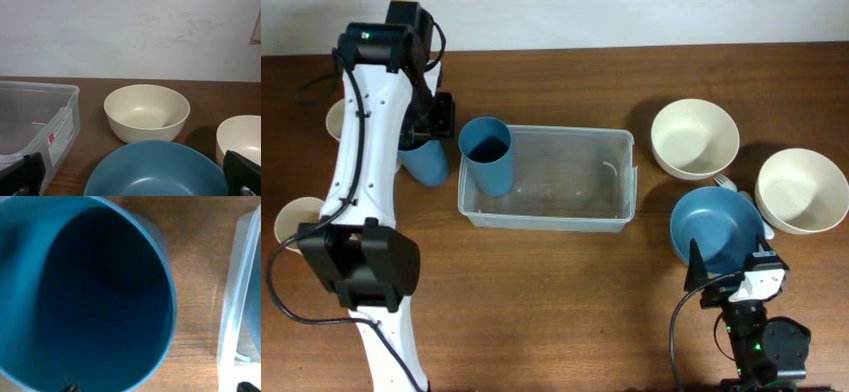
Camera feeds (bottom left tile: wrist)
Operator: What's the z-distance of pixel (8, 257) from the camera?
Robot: 136 millimeters
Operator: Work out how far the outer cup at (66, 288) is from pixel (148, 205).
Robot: 114 millimeters
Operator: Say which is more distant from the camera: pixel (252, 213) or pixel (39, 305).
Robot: pixel (252, 213)
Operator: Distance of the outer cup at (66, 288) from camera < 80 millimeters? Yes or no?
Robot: no
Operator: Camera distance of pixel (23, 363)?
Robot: 131 millimeters
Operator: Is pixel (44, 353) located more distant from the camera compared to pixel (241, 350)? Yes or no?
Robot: no
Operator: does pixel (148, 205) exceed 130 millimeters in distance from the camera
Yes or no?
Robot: yes
